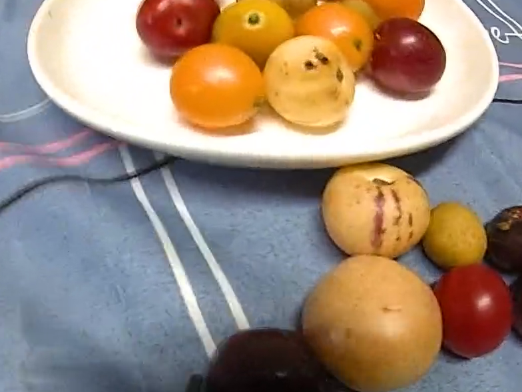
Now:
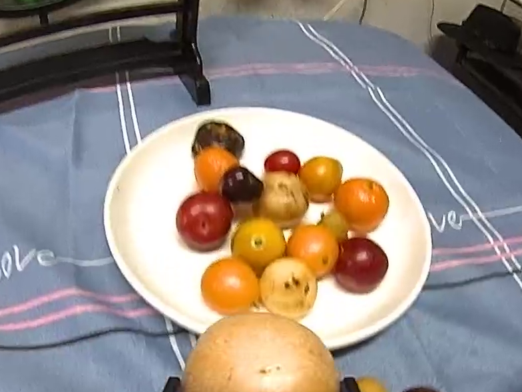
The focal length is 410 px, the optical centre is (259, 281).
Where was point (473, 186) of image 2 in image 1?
[510, 8]
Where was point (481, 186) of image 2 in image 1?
[519, 9]
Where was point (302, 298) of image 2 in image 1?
[335, 86]
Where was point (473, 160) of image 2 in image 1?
out of view
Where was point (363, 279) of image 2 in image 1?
[417, 72]
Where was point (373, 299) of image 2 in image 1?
[435, 100]
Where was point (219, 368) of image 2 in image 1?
moved
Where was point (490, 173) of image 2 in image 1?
out of view
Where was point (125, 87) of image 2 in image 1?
out of view
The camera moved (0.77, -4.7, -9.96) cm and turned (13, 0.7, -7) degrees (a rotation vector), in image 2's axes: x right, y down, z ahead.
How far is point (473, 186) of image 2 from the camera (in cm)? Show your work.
In image 1: (510, 8)
Lens distortion: too large to triangulate
Estimated depth ≈ 39.7 cm
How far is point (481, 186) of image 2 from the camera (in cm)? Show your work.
In image 1: (519, 9)
Lens distortion: too large to triangulate
Estimated depth ≈ 40.0 cm
